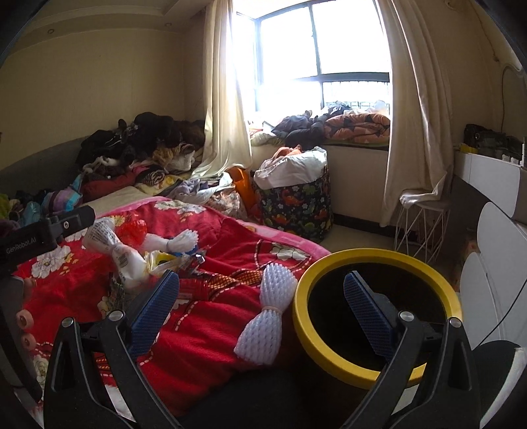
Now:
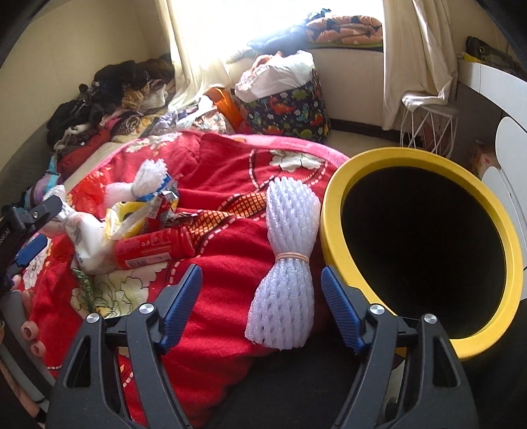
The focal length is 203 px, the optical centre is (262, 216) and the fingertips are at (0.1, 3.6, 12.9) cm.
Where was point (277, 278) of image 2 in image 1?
[261, 318]
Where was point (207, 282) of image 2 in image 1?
[214, 317]
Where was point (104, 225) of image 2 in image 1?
[146, 262]
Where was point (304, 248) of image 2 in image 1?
[280, 306]
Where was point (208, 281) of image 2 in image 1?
[215, 317]
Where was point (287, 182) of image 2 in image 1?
[277, 267]
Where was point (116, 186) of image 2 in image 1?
[153, 237]
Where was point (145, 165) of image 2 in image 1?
[185, 232]
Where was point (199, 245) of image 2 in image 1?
[212, 295]
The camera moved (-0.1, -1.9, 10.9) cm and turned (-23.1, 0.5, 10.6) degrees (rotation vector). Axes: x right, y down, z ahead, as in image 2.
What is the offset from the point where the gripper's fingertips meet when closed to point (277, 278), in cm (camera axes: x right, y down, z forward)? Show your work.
Match in image 1: (261, 318)
Lens distortion: too large to triangulate
Estimated depth: about 14.1 cm
Right of the camera = (x - centre x) * depth / focal length = (277 - 262) * 14.1 / 203 = 1.0 cm
Down from the camera = (y - centre y) * depth / focal length = (278 - 216) * 14.1 / 203 = 4.3 cm
From the fingertips = (right, down, depth) - fingertips = (1.0, 4.3, 14.1) - (0.1, 3.6, 12.9) = (0.9, 0.7, 1.2) cm
Between the fingers? maybe
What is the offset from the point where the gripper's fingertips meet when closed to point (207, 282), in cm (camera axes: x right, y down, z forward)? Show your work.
Match in image 1: (214, 317)
Lens distortion: too large to triangulate
Estimated depth: about 16.5 cm
Right of the camera: about -4.7 cm
Down from the camera: about 5.7 cm
From the fingertips = (right, down, depth) - fingertips = (-4.7, 5.7, 16.5) - (0.1, 3.6, 12.9) = (-4.8, 2.1, 3.6) cm
Between the fingers? no
